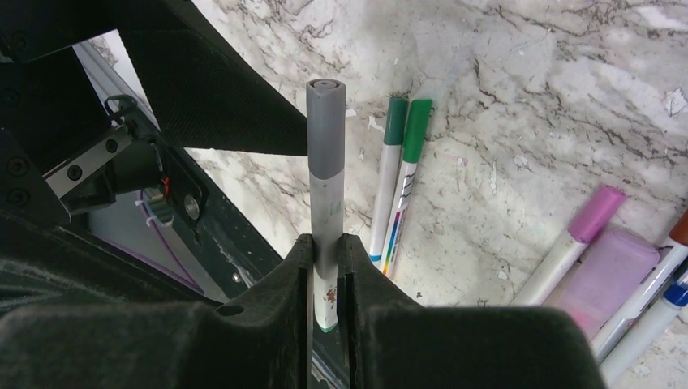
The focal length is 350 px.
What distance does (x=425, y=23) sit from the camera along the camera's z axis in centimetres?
21.0

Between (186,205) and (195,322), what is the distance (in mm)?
437

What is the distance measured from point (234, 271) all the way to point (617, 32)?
391 millimetres

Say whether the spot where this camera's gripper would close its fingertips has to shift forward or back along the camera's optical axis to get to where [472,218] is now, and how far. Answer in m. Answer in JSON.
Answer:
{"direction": "forward", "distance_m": 0.075}

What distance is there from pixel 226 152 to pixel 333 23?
0.590 feet

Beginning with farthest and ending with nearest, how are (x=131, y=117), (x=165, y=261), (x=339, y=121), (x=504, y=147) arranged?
(x=165, y=261)
(x=131, y=117)
(x=504, y=147)
(x=339, y=121)

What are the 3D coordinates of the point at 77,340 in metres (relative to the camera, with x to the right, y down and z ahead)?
(-0.024, 0.013, 0.031)

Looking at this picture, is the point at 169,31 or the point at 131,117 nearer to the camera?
the point at 169,31

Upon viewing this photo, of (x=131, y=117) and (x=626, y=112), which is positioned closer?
(x=626, y=112)

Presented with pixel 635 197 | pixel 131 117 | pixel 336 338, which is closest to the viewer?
pixel 635 197

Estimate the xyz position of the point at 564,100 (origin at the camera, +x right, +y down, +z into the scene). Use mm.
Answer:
(111, -50, 178)

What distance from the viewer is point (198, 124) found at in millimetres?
149

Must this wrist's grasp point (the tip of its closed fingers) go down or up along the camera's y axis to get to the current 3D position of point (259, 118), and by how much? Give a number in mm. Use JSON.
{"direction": "up", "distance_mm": 50}

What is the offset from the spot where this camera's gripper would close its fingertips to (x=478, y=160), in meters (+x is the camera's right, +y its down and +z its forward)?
(0.086, -0.041, 0.063)

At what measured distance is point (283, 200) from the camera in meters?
0.33

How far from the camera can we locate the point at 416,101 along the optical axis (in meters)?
0.22

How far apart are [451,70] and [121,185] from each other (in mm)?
382

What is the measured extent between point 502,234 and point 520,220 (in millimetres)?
14

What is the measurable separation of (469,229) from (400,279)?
0.07 meters

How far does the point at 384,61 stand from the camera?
23.2cm

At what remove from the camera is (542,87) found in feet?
0.60

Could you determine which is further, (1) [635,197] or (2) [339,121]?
(1) [635,197]

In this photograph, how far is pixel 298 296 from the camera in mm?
85

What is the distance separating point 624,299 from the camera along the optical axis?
17.2cm

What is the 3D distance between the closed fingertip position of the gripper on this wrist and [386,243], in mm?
117

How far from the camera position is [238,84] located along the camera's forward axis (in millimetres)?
134

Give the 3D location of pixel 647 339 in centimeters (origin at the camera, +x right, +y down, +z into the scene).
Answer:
(15.3, 7.3, 17.7)
